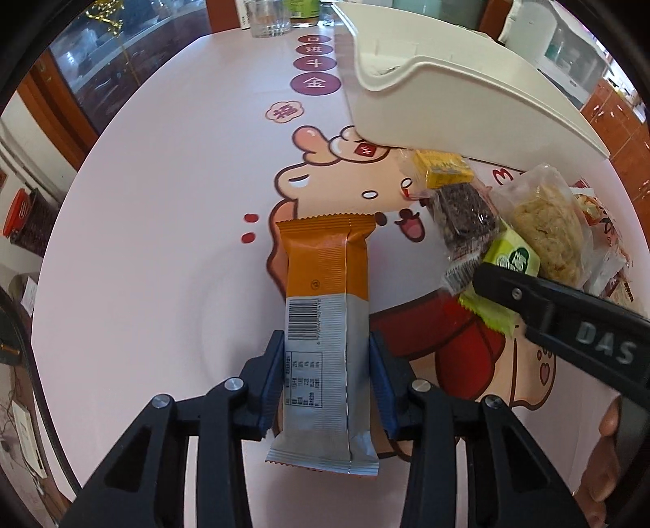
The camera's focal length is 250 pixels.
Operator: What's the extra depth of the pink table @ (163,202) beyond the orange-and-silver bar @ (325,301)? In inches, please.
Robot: 2.0
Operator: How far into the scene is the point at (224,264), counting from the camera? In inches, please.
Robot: 5.6
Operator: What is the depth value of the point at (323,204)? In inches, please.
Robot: 6.2
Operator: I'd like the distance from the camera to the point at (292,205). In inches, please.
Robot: 6.1
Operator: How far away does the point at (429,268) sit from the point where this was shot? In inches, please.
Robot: 5.6
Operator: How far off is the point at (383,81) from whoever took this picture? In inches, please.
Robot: 4.4
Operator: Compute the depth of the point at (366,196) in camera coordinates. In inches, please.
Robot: 6.3
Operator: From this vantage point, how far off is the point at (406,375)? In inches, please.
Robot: 3.2
